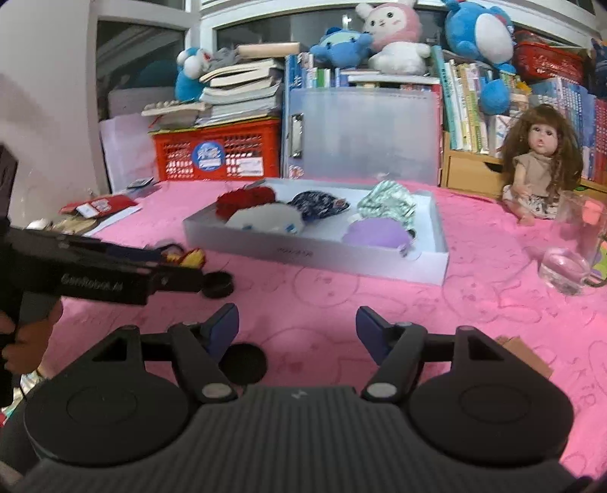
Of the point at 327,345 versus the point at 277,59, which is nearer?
the point at 327,345

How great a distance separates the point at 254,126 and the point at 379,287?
1.629 ft

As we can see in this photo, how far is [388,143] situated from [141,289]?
54.7 centimetres

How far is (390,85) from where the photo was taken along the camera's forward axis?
542 mm

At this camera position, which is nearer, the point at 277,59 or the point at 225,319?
the point at 225,319

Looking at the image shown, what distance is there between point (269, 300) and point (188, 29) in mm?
975

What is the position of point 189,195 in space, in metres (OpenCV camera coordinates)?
(-0.235, -0.098, 0.564)

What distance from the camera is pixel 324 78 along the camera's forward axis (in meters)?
0.556

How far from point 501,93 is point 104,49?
3.152 ft

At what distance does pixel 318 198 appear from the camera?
0.402 m

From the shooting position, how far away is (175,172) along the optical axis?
0.729 metres

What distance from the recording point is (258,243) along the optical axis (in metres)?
0.298

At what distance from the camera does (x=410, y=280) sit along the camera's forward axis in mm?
252

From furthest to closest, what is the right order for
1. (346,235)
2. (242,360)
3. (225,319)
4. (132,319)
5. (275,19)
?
(275,19)
(346,235)
(132,319)
(242,360)
(225,319)

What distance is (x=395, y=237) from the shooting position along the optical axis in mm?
281

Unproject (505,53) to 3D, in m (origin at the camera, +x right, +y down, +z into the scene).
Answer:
(0.495, -0.456, 0.428)

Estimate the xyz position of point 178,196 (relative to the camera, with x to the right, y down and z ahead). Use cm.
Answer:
(-26.2, -9.8, 56.6)

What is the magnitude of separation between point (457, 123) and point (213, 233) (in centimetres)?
57.4

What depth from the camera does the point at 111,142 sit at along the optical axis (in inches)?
22.60

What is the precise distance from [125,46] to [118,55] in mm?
41

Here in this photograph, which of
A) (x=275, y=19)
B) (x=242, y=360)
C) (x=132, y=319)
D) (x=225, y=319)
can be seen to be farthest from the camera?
(x=275, y=19)

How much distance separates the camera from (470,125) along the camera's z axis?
0.528 m
